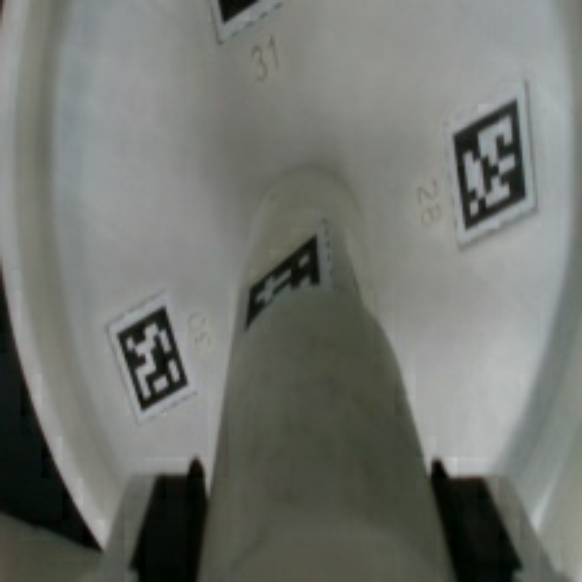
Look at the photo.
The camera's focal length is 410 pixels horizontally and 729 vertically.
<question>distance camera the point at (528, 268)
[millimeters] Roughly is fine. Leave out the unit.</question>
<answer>133</answer>
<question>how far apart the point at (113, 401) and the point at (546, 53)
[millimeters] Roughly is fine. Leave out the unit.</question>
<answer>157</answer>
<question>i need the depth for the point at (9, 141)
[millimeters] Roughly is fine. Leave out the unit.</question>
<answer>122</answer>
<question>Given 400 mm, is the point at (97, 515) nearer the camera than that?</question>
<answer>Yep.</answer>
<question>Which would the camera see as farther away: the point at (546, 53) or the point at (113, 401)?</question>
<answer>point at (113, 401)</answer>
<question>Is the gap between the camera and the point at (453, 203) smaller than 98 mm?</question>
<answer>Nope.</answer>
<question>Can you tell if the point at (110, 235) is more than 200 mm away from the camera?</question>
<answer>Nope.</answer>
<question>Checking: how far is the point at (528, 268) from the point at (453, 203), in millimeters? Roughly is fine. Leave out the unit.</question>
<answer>28</answer>
